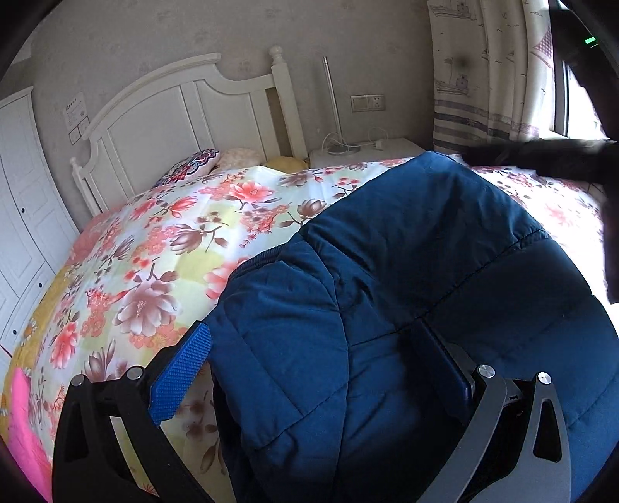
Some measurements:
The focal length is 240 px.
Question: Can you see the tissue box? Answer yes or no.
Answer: no

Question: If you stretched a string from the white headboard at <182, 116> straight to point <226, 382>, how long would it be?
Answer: Measured point to point, the white headboard at <182, 116> and point <226, 382> are 49.0 inches apart.

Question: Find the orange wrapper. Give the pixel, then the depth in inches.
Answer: I can't tell, because I don't see any orange wrapper.

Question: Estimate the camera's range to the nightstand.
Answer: Measured from the camera, the nightstand is 37.3 inches away.

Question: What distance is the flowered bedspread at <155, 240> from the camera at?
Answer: The distance from the camera to the flowered bedspread at <155, 240> is 11.3 inches.

